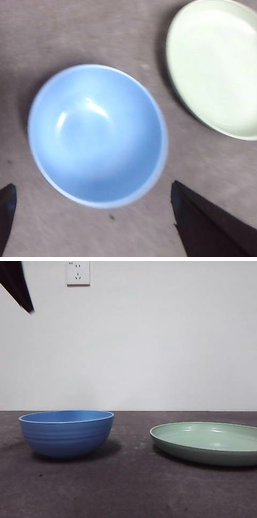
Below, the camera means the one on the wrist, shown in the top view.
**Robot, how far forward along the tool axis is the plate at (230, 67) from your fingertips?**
Approx. 29.7 centimetres.

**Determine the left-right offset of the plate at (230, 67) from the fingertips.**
Maybe 19.0 centimetres to the right.

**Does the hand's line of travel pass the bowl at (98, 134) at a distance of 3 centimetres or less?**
No.

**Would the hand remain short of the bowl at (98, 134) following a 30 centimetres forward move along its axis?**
No.

